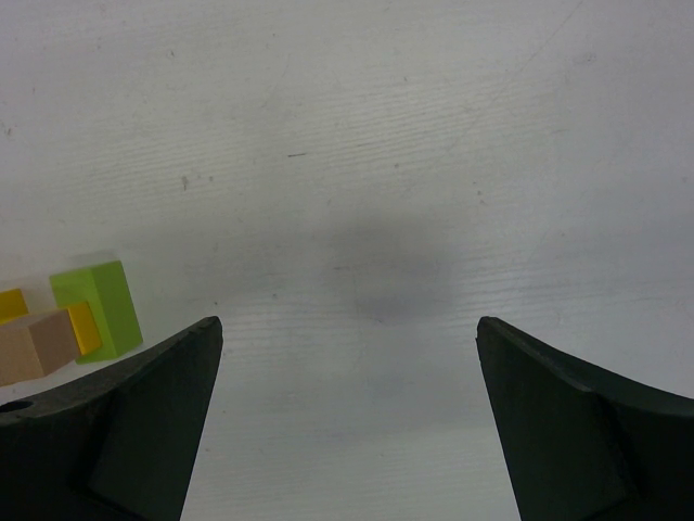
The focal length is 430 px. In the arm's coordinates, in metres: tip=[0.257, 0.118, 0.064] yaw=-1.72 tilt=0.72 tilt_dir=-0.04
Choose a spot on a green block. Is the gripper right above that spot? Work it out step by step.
Green block: pixel (100, 284)
Where the gripper would land: (367, 276)
Gap right in the image ≈ -0.136 m
Gap up in the image ≈ -0.002 m
Image right, in the arm's axes = (cos(yaw), sin(yaw)) = (cos(-1.72), sin(-1.72)) = (-0.149, -0.989)
Image up, in the arm's axes = (-sin(yaw), cos(yaw)) = (0.989, -0.149)
Move = gap right × image right + gap up × image up = -0.136 × (-0.149, -0.989) + (-0.002) × (0.989, -0.149) = (0.018, 0.135) m
Target = tip + move = (0.257, 0.118) + (0.018, 0.135) = (0.275, 0.253) m
Distance to move = √(0.018² + 0.135²) = 0.136 m
Lined up (within 0.02 m)? 0.136 ≥ 0.02, so no
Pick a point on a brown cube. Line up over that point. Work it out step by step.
Brown cube: pixel (37, 342)
Where the gripper would land: (367, 276)
Gap right in the image ≈ -0.141 m
Gap up in the image ≈ -0.021 m
Image right, in the arm's axes = (cos(yaw), sin(yaw)) = (cos(-1.72), sin(-1.72)) = (-0.149, -0.989)
Image up, in the arm's axes = (-sin(yaw), cos(yaw)) = (0.989, -0.149)
Move = gap right × image right + gap up × image up = -0.141 × (-0.149, -0.989) + (-0.021) × (0.989, -0.149) = (0.000, 0.143) m
Target = tip + move = (0.257, 0.118) + (0.000, 0.143) = (0.257, 0.261) m
Distance to move = √(0.000² + 0.143²) = 0.143 m
Lined up already (within 0.02 m)? 0.143 ≥ 0.02, so no
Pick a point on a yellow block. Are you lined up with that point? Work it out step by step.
Yellow block: pixel (88, 335)
Where the gripper would land: (367, 276)
Gap right in the image ≈ -0.137 m
Gap up in the image ≈ -0.027 m
Image right, in the arm's axes = (cos(yaw), sin(yaw)) = (cos(-1.72), sin(-1.72)) = (-0.149, -0.989)
Image up, in the arm's axes = (-sin(yaw), cos(yaw)) = (0.989, -0.149)
Move = gap right × image right + gap up × image up = -0.137 × (-0.149, -0.989) + (-0.027) × (0.989, -0.149) = (-0.006, 0.140) m
Target = tip + move = (0.257, 0.118) + (-0.006, 0.140) = (0.251, 0.258) m
Distance to move = √((-0.006)² + 0.140²) = 0.140 m
Lined up (within 0.02 m)? 0.140 ≥ 0.02, so no
